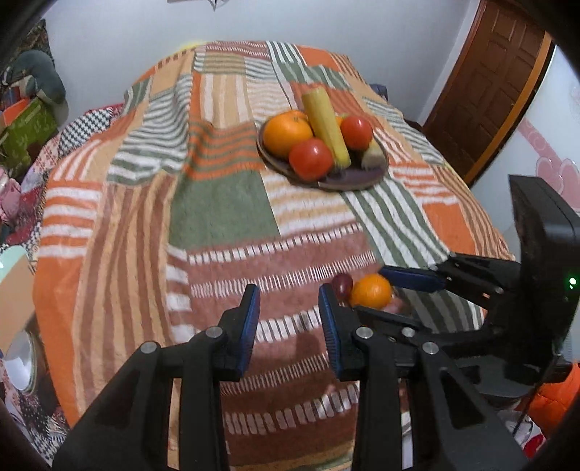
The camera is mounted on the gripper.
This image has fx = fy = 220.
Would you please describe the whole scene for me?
A dark bowl of fruit sits towards the back of a surface covered with a striped and plain patchwork quilt. Black gripper fingers reach in from the bottom edge, and a black robot arm comes in from the right near a small orange fruit and a dark red one. A pale wall is behind, with a brown wooden panel at the upper right.

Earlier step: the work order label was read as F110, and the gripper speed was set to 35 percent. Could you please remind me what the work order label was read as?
The work order label was read as F110.

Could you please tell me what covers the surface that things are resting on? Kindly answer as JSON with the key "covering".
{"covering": "patchwork quilt"}

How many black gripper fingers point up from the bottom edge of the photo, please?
There are two black gripper fingers.

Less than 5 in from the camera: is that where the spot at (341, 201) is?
no

